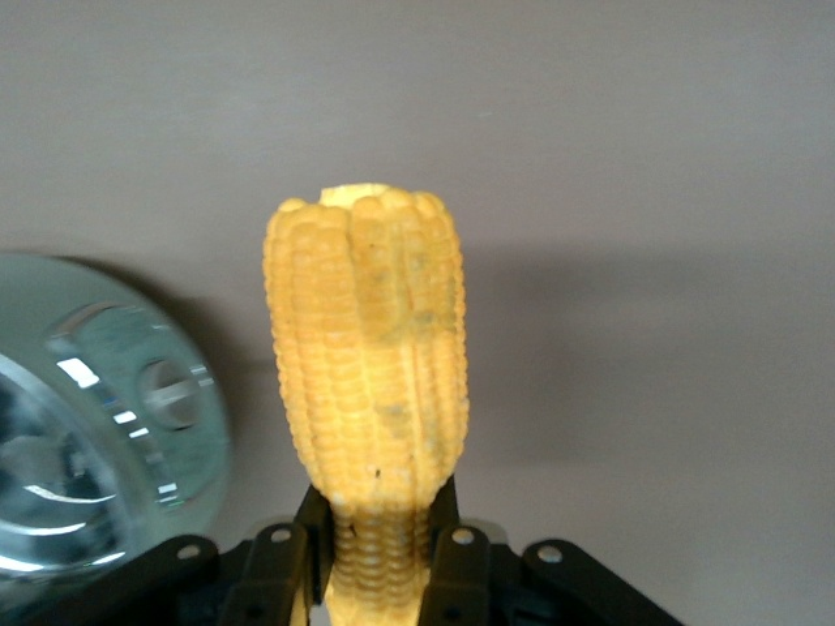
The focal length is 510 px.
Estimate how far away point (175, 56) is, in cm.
30.4
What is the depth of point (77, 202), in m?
0.32
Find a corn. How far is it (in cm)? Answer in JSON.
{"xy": [363, 273], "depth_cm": 11.1}
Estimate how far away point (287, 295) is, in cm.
11.5
